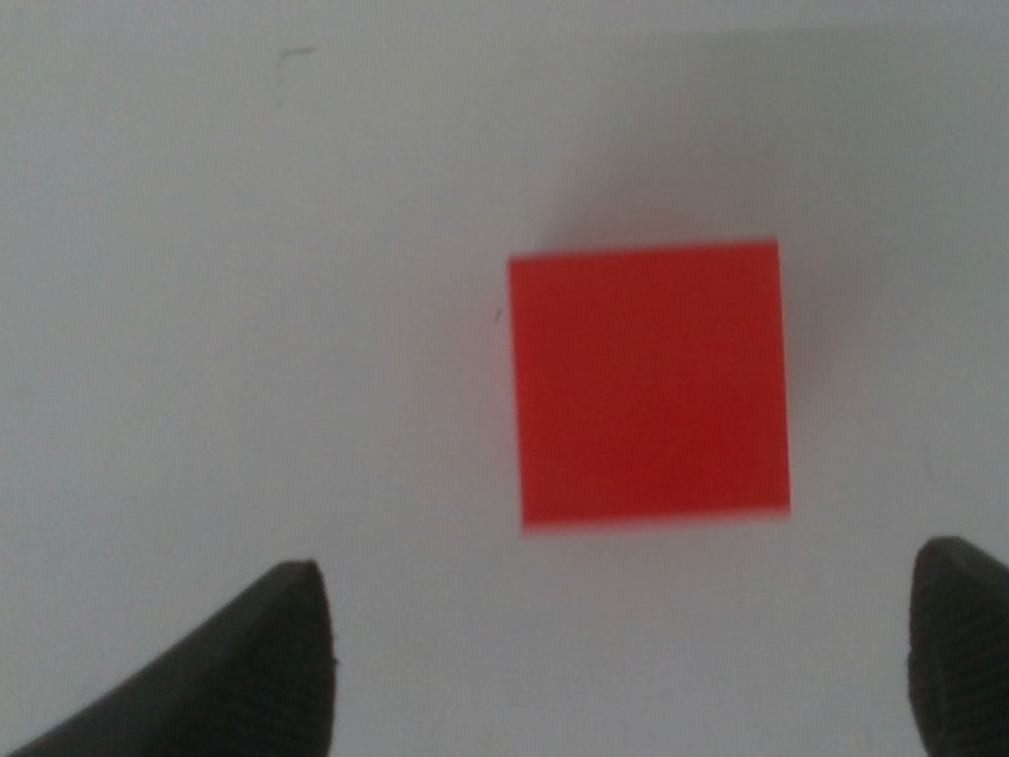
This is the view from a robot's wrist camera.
Measured from the camera, the red cube is 17 centimeters away.
The real-world width of the red cube is close to 5 centimeters.
